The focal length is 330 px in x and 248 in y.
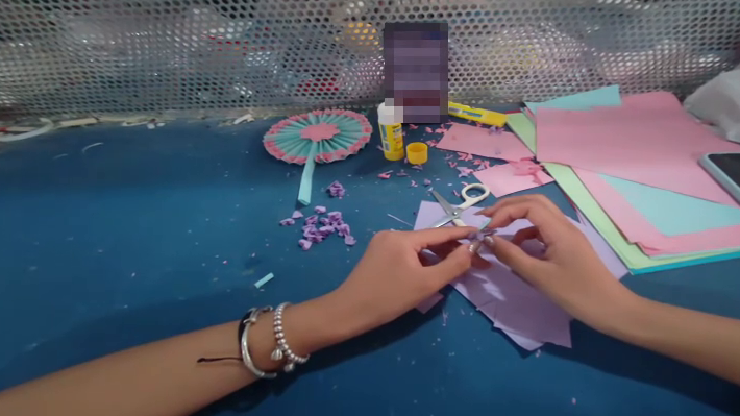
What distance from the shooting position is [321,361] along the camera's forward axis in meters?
0.257

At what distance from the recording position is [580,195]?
0.322 meters

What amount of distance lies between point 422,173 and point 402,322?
0.205 m

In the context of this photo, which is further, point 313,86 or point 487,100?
point 313,86

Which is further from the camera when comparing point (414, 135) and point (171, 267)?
point (414, 135)

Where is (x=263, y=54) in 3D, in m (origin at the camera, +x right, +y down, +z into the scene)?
(-0.199, -0.383, 0.597)

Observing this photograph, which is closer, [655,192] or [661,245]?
[661,245]

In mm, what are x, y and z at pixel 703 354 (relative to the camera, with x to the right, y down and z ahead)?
(200, 117, 189)

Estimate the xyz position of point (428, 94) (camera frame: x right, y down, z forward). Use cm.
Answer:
(7.7, -19.9, 40.3)

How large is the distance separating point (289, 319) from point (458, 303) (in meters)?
0.127

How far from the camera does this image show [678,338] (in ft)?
0.626

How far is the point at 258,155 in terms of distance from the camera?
1.447 ft

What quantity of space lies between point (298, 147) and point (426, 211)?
20.1 cm

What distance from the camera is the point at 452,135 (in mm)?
420

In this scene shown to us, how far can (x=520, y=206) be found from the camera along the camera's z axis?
0.237 m

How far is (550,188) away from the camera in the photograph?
339 millimetres

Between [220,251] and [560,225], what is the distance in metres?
0.301

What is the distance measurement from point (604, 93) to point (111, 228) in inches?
25.72

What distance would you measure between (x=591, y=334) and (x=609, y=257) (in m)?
0.090

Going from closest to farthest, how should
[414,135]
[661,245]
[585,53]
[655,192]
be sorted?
1. [661,245]
2. [655,192]
3. [414,135]
4. [585,53]

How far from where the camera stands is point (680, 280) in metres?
0.249

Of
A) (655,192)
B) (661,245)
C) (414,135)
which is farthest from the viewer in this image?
(414,135)

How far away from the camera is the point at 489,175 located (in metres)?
0.360
